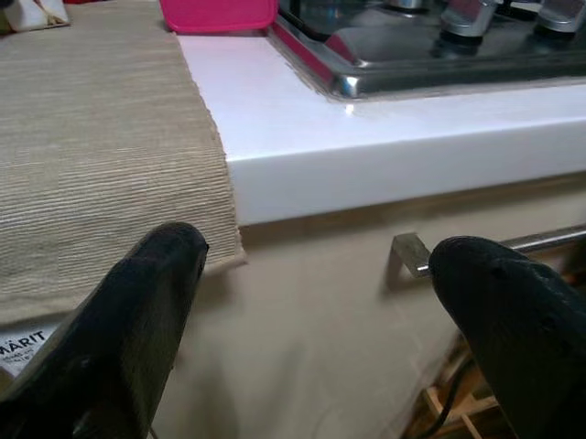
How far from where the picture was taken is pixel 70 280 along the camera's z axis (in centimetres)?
14.6

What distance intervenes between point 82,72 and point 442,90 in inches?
8.26

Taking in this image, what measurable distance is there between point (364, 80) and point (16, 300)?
0.192m

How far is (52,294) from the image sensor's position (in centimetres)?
14.8

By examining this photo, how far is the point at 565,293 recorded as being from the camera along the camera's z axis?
0.066 m

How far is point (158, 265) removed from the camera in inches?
2.93

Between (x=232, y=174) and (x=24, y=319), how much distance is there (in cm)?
10.5

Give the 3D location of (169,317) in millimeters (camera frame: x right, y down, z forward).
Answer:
(-25, 21, 77)

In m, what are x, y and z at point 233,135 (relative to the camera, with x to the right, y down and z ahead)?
(-0.025, -0.035, 0.162)

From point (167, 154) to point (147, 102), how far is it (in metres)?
0.057

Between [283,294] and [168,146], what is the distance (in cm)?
12.9

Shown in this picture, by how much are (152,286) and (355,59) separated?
0.605 ft

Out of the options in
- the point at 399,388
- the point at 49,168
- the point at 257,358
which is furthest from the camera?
the point at 399,388

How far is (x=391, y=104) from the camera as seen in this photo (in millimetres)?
190

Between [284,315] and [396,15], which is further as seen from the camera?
[396,15]

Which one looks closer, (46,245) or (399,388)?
(46,245)

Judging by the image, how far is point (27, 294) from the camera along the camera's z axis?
0.145 m

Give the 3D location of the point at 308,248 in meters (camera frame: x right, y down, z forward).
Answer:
(0.010, 0.019, 0.217)

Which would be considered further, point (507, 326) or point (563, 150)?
point (563, 150)

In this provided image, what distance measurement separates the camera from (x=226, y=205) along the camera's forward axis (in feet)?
0.486

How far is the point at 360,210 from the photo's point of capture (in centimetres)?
21.0

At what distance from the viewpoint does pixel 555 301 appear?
2.52 inches

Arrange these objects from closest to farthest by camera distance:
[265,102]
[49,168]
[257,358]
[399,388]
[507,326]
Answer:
1. [507,326]
2. [49,168]
3. [265,102]
4. [257,358]
5. [399,388]
